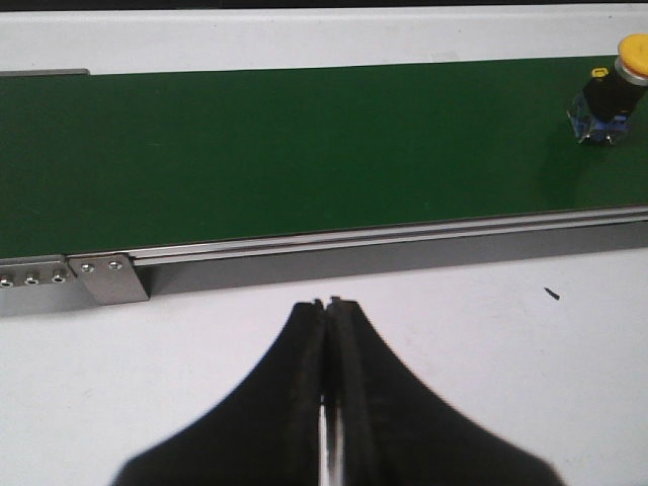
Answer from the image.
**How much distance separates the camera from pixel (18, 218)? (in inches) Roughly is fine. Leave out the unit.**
12

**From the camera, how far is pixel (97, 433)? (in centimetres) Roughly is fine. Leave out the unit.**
31

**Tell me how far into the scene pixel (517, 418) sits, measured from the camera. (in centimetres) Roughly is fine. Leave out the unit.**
33

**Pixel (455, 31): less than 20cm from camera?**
nope

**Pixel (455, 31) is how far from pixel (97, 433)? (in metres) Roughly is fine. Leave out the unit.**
0.49

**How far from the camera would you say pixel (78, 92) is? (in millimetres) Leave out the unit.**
358

